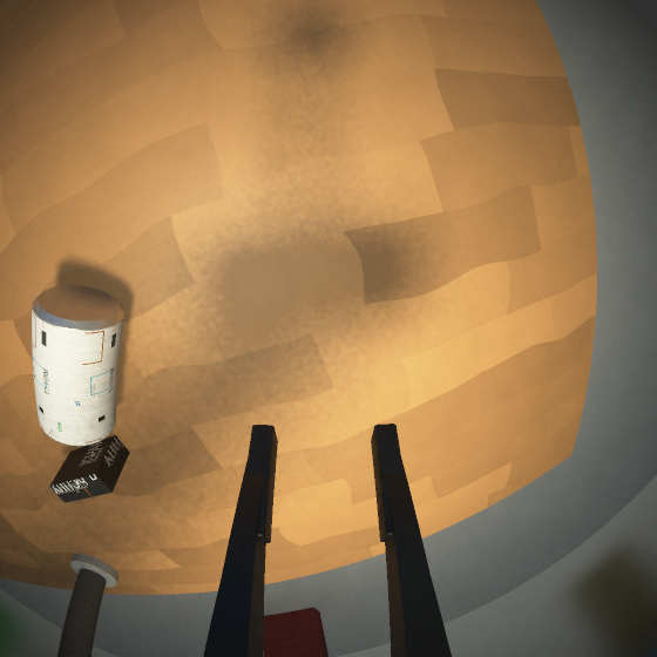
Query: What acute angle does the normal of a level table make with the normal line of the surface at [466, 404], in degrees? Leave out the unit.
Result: 0
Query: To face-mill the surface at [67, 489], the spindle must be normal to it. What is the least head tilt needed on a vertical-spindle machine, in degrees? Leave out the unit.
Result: 1
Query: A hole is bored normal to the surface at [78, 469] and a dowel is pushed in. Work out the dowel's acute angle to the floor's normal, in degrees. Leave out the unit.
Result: 90
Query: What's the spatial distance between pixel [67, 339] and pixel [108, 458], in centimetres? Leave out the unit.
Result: 14.6
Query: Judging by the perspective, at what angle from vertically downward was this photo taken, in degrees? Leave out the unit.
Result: 23
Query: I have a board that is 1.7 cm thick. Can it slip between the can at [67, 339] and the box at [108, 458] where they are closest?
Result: yes
